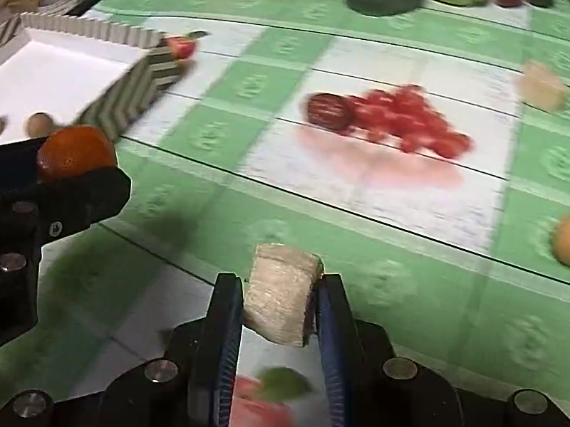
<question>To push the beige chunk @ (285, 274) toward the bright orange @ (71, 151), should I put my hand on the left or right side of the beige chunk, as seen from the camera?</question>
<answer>right</answer>
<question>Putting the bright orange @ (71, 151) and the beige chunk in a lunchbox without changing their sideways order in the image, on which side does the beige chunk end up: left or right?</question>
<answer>right</answer>
